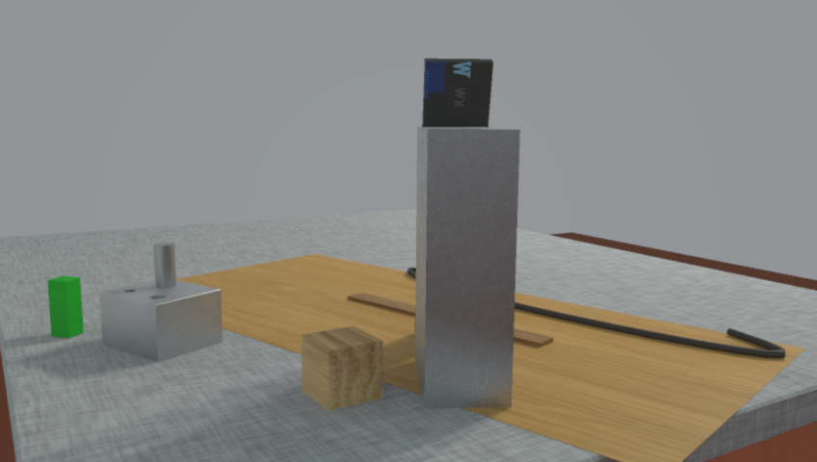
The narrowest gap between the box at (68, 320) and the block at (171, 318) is 4.0 centimetres.
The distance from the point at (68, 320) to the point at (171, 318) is 12.0 centimetres.
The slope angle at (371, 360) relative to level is 90 deg.
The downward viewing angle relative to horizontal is 9 deg.
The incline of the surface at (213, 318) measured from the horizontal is 90 deg.
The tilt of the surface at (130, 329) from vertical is 0 deg.
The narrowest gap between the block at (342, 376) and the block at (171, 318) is 13.7 centimetres.
